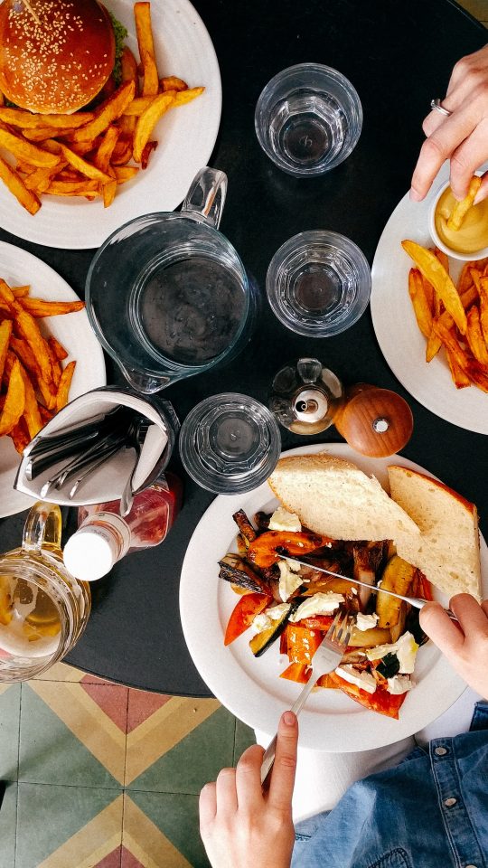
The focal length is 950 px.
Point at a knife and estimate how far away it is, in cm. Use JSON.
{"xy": [373, 588], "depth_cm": 79.3}
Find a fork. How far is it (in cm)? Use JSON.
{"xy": [319, 669], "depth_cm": 79.8}
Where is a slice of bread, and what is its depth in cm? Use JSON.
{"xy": [340, 499], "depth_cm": 79.8}
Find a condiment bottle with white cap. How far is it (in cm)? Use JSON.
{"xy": [120, 531], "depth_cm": 71.1}
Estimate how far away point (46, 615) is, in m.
0.771
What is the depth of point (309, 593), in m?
0.813
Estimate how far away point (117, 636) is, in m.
0.827
